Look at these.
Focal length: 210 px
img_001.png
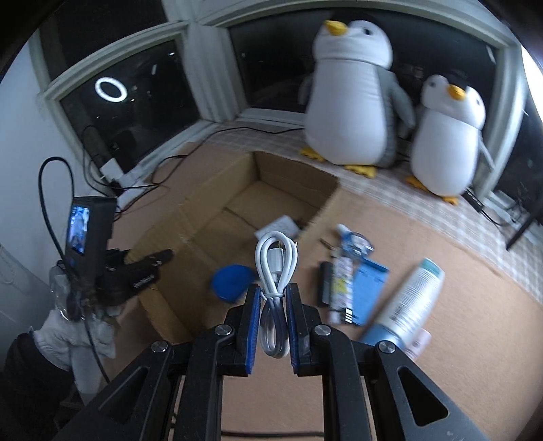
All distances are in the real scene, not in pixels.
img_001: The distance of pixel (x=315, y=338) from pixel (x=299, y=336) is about 0.006 meters.
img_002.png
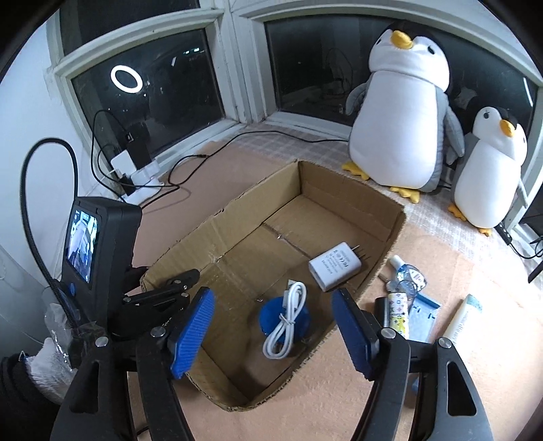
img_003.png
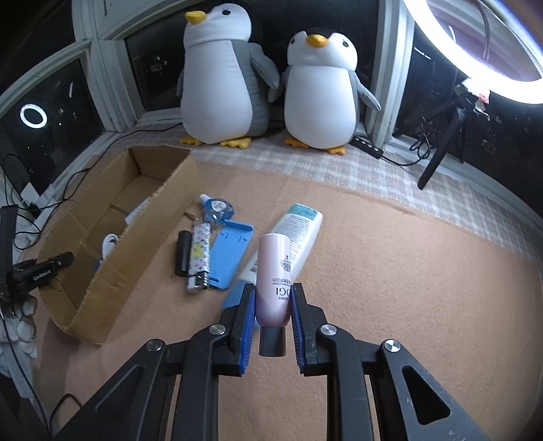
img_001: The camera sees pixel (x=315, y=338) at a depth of 0.072 meters.
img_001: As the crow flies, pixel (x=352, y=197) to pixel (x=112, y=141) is 0.543 meters.
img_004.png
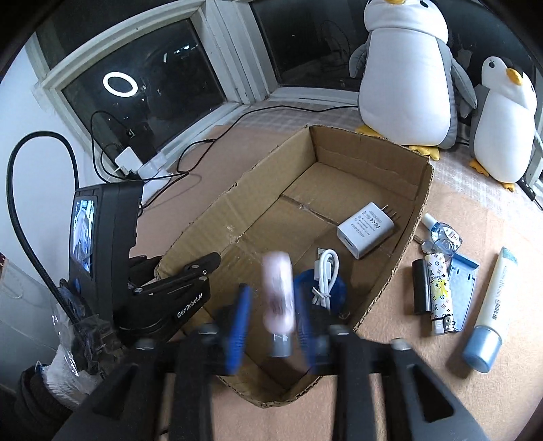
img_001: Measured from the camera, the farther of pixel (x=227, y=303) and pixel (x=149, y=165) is pixel (x=149, y=165).
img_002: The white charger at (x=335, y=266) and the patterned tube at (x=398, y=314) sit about 0.088 meters from each other.
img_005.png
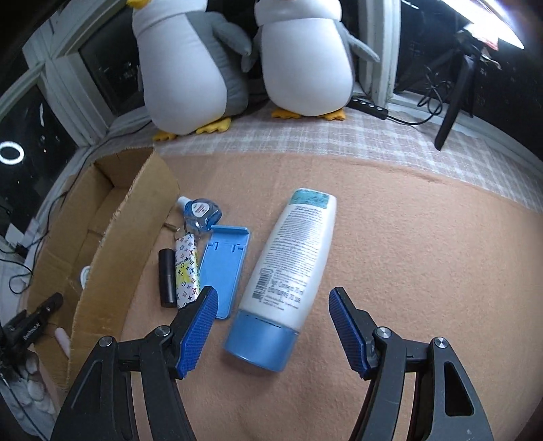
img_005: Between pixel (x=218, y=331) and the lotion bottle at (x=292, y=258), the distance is 0.082 meters.
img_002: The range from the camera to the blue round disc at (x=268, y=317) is 0.192 meters.
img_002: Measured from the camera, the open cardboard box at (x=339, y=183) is 0.256 meters away.
